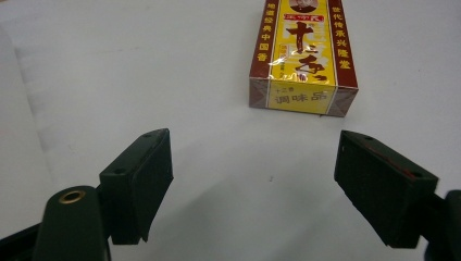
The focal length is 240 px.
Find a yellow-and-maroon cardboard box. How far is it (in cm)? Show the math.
Pixel: (302, 79)
Opposite edges: (253, 58), (351, 58)
Size in the image = 351 − 253 = 98 px
True size ≈ 5.7 cm
Distance = focal length × true size / size in the image = 240 × 5.7 / 98 = 14.0 cm
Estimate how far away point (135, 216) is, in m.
0.066
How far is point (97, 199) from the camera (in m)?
0.061
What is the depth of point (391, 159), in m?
0.072
